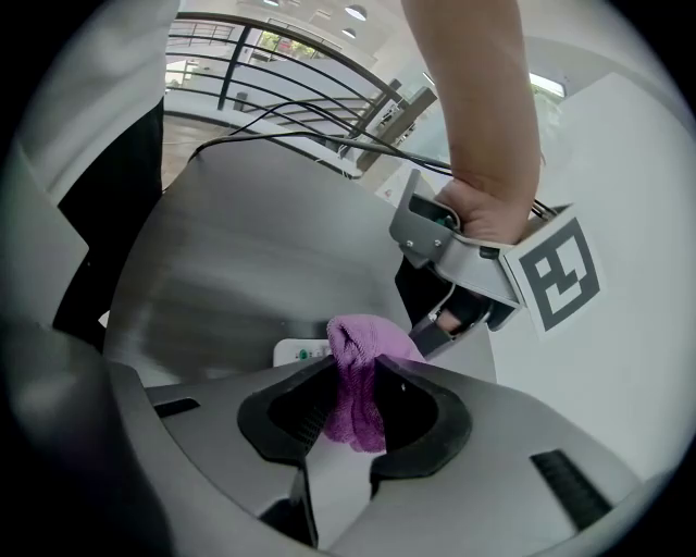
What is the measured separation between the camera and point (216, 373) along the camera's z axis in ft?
0.294

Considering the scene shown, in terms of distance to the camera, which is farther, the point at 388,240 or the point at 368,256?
the point at 388,240

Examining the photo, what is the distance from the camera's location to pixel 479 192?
0.287 feet

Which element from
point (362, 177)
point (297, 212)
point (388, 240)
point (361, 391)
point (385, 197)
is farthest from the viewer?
point (362, 177)

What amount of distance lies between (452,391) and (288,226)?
7.91 inches

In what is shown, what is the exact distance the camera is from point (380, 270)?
0.795 feet

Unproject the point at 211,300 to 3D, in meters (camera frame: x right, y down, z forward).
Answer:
(-0.115, 0.020, 0.106)

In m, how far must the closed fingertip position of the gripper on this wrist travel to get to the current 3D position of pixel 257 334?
0.074

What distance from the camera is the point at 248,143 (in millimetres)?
187

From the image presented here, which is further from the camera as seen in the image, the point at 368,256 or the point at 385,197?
the point at 385,197

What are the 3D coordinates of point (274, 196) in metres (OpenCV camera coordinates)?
(-0.099, -0.099, 0.181)

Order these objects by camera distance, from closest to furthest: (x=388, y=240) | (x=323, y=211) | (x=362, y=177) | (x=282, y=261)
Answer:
(x=282, y=261)
(x=323, y=211)
(x=388, y=240)
(x=362, y=177)

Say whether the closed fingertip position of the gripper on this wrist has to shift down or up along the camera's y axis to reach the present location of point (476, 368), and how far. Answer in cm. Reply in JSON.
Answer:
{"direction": "down", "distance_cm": 18.2}

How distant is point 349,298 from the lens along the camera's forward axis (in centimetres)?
18.9

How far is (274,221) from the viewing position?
0.169m

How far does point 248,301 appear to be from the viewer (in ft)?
0.408

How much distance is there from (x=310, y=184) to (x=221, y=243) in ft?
0.525

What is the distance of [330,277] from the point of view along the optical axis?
0.605 feet

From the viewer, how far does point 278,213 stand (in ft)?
0.578

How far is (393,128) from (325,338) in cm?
186.5

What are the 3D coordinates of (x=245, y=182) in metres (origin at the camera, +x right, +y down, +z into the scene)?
(-0.133, -0.115, 0.162)

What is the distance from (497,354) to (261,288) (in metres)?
0.686

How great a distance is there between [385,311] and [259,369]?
16.2cm

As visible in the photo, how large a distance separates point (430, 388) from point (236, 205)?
0.732 feet

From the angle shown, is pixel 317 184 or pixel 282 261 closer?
pixel 282 261

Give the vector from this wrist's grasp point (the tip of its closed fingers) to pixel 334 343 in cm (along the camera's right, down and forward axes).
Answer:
(-0.6, -0.8, -0.4)

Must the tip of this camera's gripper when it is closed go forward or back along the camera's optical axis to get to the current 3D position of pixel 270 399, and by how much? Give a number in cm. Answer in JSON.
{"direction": "back", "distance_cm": 5.5}
